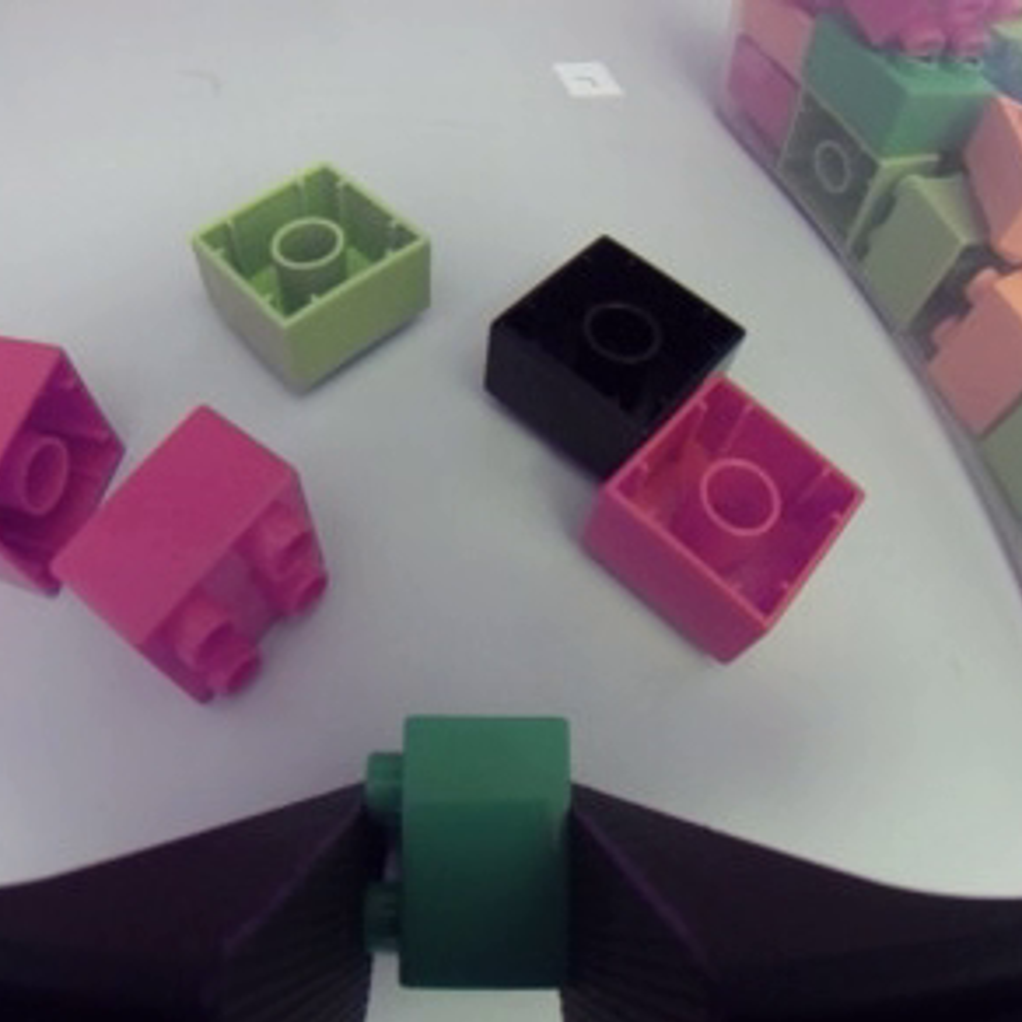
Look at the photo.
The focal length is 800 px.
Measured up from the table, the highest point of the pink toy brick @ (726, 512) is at 0.023 m.
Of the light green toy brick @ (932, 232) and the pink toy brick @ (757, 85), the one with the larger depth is the pink toy brick.
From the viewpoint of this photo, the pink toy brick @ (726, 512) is 0.124 m away.
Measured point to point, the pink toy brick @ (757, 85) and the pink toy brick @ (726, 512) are 0.124 m apart.
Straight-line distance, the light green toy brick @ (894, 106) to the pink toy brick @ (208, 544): 0.152 m.
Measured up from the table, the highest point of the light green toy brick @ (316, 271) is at 0.023 m.
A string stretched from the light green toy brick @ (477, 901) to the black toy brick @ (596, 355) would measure 0.085 m.
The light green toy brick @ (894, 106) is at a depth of 0.123 m.
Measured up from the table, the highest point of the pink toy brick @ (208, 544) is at 0.031 m.
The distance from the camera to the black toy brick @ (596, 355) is 0.124 m.
